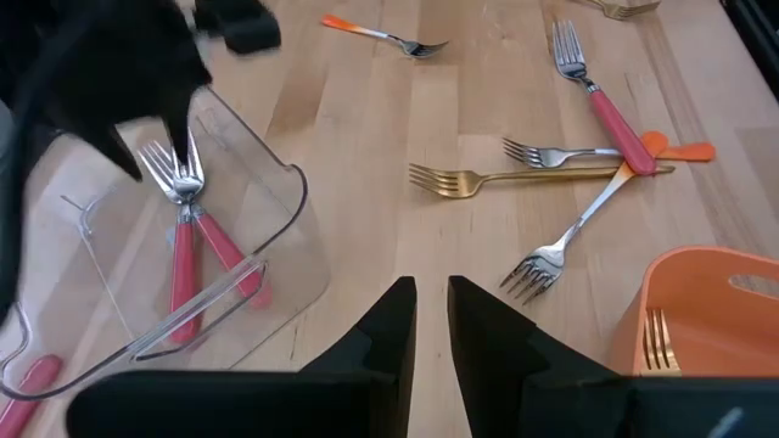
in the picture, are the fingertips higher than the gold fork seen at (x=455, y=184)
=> No.
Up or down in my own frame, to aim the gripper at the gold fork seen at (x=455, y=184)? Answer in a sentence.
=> For pointing at the gold fork seen at (x=455, y=184), the required vertical shift in the gripper frame is down.
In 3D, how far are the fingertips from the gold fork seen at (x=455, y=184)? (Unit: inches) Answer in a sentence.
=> Right now, the gold fork seen at (x=455, y=184) is 9.1 in from the gripper tips.
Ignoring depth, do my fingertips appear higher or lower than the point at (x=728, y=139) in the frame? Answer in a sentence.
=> In the frame, the fingertips appear lower than the point at (x=728, y=139).
